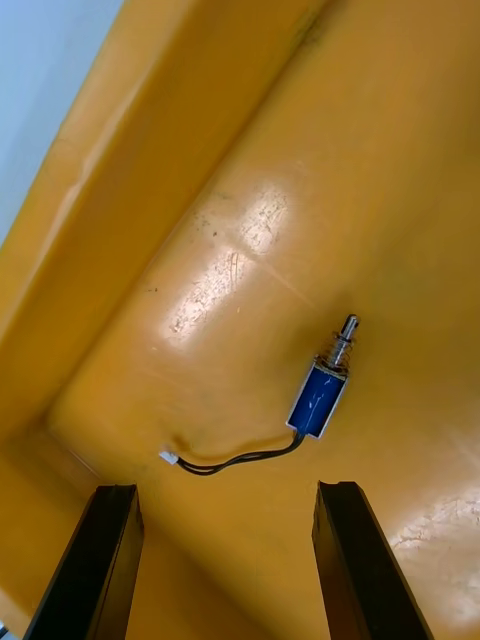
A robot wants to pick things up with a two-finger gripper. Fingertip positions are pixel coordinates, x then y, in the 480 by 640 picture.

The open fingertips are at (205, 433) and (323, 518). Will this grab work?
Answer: No

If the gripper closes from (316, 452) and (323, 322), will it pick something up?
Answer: No

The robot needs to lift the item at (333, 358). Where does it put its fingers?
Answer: [[278, 368], [363, 408]]

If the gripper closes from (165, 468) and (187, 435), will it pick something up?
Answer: Yes

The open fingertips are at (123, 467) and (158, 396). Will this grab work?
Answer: No

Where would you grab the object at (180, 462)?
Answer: [[167, 470], [188, 435]]

